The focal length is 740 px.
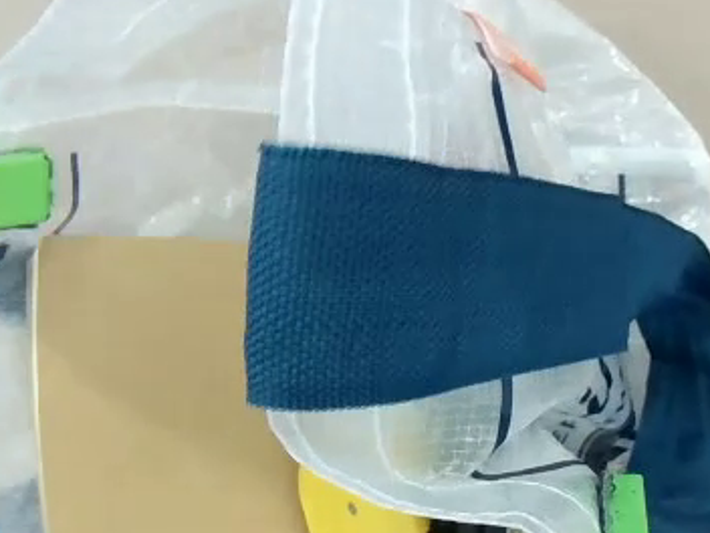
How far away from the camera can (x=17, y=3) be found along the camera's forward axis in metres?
0.418

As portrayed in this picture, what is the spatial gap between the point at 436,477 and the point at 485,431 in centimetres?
1.4

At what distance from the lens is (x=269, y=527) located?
23.0 centimetres

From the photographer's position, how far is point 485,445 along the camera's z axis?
0.131 metres

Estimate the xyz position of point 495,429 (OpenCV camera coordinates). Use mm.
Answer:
(26, 30, 132)

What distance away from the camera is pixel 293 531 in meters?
0.234

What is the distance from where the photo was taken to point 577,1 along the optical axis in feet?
1.105

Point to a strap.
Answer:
(479,301)

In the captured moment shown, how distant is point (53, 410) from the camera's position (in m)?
0.203

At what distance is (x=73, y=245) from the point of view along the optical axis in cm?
21.8

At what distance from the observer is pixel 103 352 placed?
0.711 ft

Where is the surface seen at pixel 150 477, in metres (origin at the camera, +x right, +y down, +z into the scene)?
(-0.064, 0.063, 0.214)
